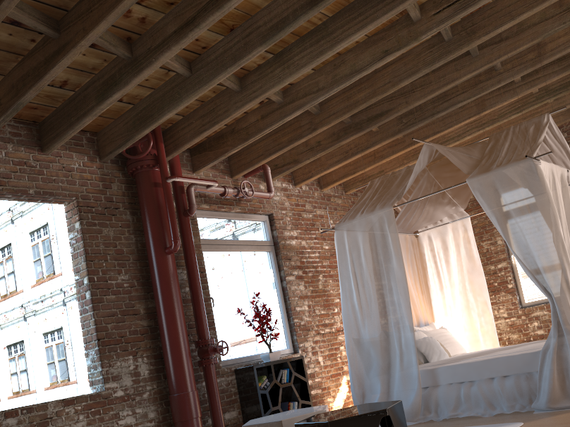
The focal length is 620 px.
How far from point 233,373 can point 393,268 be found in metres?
2.13

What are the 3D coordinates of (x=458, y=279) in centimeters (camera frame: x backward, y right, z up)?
(-749, 214, -81)

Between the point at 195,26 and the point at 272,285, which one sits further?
the point at 272,285

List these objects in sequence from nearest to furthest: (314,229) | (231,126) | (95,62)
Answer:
(95,62), (231,126), (314,229)

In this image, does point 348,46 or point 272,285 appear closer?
point 348,46

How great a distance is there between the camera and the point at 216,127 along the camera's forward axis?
6161 mm

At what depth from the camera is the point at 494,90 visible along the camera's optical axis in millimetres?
7314

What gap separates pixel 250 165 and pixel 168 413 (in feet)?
9.75

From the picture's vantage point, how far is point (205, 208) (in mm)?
7190

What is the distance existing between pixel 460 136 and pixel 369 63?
2980 mm

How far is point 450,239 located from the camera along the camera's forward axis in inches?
302

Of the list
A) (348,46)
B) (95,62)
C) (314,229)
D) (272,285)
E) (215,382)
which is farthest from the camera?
(314,229)

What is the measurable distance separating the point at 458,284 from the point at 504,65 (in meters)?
2.59

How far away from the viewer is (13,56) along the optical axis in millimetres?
4876

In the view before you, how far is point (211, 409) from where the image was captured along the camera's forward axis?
6.11 meters

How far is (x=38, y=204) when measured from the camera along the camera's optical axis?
27688mm

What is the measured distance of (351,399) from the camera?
8075mm

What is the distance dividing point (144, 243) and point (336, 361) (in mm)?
3155

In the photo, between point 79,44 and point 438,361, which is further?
point 438,361

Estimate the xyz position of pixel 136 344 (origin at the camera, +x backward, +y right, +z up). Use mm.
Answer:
(-5946, -1407, -1255)

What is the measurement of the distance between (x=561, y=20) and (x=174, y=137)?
3.86m

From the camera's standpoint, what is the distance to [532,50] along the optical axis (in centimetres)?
646

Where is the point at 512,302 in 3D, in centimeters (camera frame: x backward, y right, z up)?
(-879, 331, -129)
